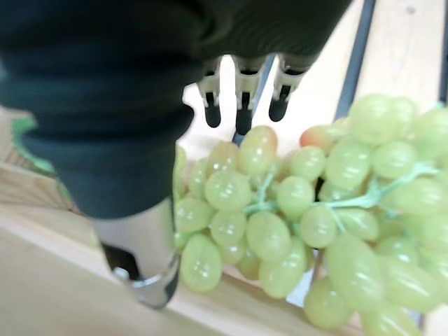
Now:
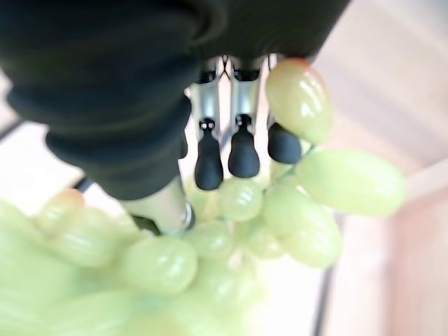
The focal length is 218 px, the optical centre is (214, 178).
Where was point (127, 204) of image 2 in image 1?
on the gripper
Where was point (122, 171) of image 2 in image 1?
on the gripper
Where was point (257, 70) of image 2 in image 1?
on the gripper
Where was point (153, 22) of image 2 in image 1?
on the gripper
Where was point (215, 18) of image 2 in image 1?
on the gripper
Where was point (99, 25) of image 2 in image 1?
on the gripper
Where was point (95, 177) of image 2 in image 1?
on the gripper
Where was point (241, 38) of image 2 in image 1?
on the gripper
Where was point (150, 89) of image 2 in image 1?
on the gripper
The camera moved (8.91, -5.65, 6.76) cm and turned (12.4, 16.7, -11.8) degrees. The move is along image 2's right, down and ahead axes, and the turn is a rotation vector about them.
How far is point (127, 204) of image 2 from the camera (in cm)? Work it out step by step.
Match in image 1: it moves with the camera, so can't triangulate
Depth by eye ~ 7.6 cm
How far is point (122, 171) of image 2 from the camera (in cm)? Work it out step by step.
Match in image 1: it moves with the camera, so can't triangulate
Depth by eye ~ 6.1 cm
